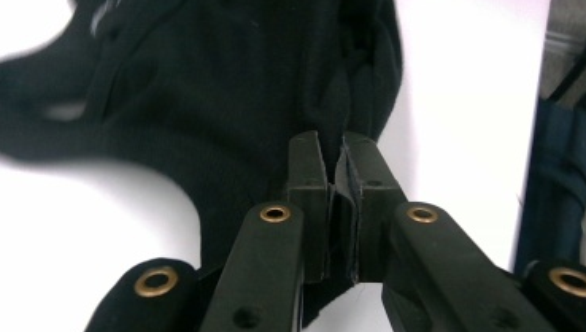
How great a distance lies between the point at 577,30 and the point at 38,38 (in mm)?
1448

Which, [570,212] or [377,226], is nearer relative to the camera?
[377,226]

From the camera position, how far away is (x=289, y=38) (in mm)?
179

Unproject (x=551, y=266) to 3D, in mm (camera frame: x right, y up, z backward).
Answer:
(48, -18, -61)

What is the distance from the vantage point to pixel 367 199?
0.082 meters

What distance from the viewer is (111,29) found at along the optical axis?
0.657 ft

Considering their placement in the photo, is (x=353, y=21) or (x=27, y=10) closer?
(x=353, y=21)

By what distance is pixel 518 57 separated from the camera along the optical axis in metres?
0.216

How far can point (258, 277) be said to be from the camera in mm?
60

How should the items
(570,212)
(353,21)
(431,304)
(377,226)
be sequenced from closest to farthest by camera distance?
(431,304) → (377,226) → (353,21) → (570,212)

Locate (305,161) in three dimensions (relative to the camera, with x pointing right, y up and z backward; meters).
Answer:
(0.004, 0.001, -0.098)

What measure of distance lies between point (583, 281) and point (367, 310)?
0.324ft

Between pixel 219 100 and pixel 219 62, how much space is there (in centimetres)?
2.5

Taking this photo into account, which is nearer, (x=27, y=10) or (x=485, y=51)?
(x=485, y=51)

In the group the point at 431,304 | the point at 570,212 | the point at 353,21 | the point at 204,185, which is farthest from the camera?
the point at 570,212

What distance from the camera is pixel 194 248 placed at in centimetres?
16.4

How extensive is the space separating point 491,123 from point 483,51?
0.192 ft

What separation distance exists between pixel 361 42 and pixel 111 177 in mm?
152

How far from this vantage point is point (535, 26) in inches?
9.07

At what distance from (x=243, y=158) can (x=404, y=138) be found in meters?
0.091

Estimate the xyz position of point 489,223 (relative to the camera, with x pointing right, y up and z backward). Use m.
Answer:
(0.095, -0.028, -0.162)

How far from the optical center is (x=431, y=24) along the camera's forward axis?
235 mm

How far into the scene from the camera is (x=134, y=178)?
186 millimetres
